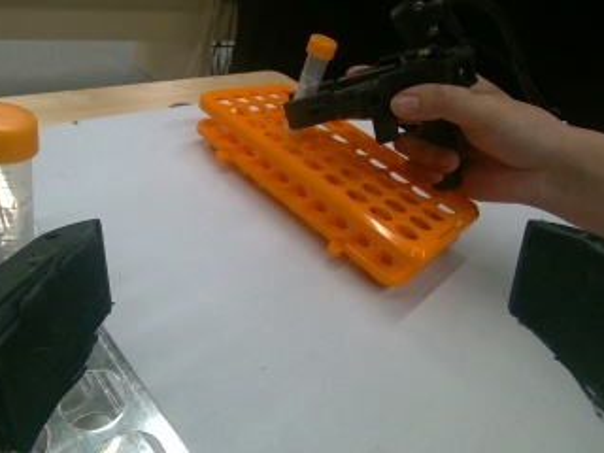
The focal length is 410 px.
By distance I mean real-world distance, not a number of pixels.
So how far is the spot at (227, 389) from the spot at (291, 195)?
Approximately 6.6 inches.
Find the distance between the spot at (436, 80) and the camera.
Roughly 11.4 inches.
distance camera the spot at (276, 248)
12.3 inches.
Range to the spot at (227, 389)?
The spot at (227, 389) sits about 8.4 inches away.
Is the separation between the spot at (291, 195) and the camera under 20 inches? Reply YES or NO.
YES.
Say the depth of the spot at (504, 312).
Its depth is about 13.3 inches.
